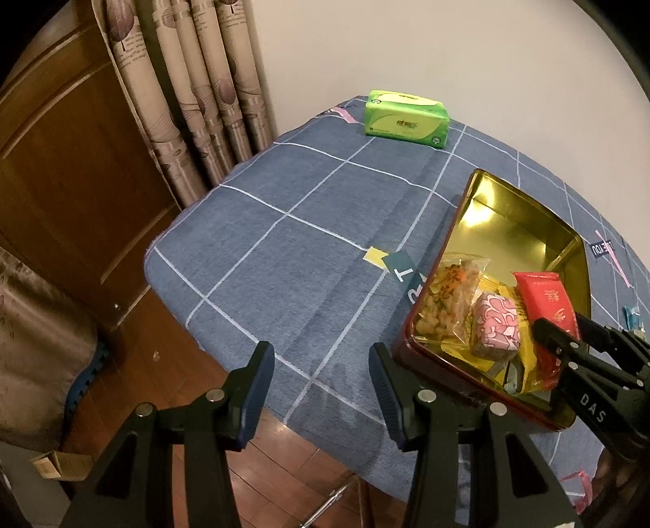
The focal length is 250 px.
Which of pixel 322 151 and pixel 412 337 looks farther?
pixel 322 151

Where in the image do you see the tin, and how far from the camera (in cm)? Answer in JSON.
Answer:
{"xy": [508, 227], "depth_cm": 24.0}

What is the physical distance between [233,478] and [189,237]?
671 millimetres

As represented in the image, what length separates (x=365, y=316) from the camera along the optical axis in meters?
0.200

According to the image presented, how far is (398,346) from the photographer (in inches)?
6.17

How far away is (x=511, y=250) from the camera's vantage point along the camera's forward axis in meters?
0.223

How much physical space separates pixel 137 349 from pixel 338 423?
0.904 meters

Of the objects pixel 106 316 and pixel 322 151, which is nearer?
pixel 322 151

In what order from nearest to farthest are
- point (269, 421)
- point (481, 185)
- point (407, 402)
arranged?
point (407, 402) < point (481, 185) < point (269, 421)

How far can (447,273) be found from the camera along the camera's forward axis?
183mm

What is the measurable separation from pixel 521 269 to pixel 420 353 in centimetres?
18.4

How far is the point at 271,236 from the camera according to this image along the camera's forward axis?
0.251 m

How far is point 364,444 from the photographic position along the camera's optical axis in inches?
5.89

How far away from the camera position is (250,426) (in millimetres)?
71

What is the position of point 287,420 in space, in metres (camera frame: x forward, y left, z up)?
(0.164, 0.025, -0.105)

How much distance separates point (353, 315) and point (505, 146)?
0.483 m

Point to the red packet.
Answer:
[547,299]

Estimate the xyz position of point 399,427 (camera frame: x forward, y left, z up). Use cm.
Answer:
(6.5, -2.4, -4.6)

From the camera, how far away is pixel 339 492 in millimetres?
479
